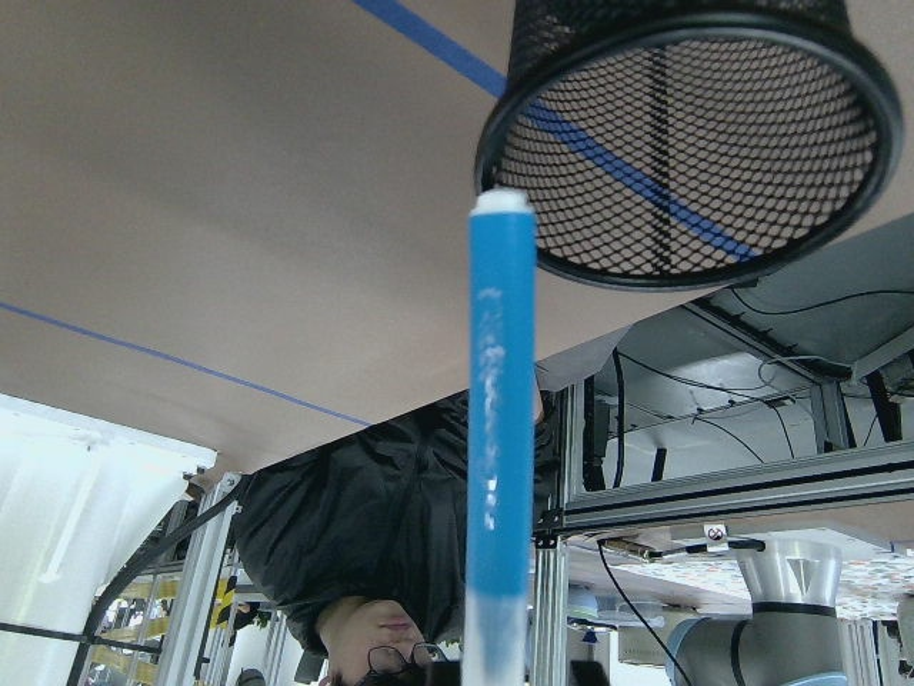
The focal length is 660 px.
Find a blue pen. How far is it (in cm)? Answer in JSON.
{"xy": [499, 429], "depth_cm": 12.6}
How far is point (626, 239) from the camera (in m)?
0.195
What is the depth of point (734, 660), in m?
1.020
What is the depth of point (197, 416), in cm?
69.5
